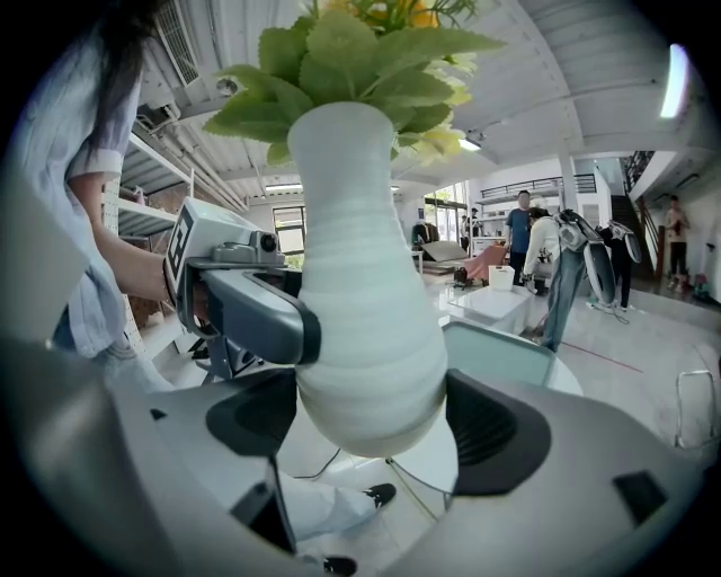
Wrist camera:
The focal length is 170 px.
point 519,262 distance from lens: 197.4 cm
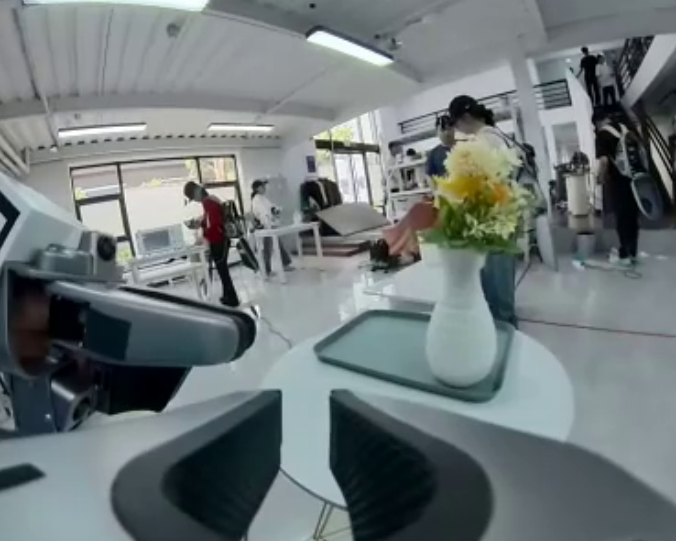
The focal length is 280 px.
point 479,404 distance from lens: 35.1 cm
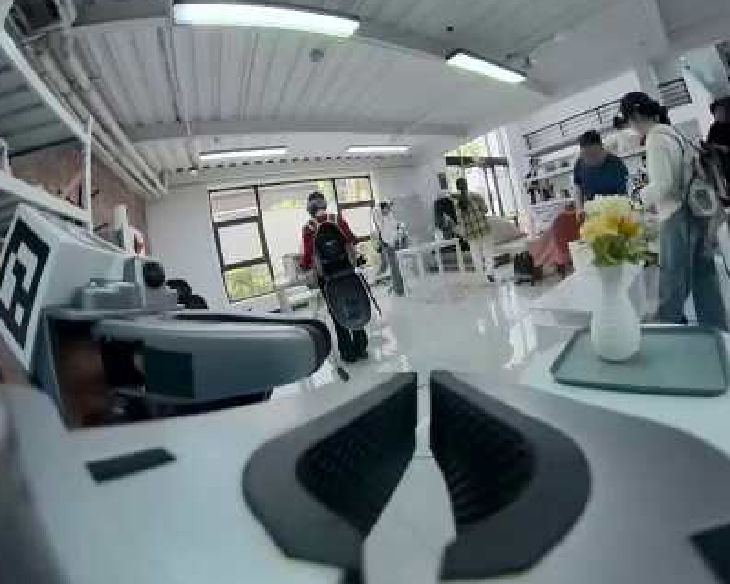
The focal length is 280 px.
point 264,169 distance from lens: 480.9 cm
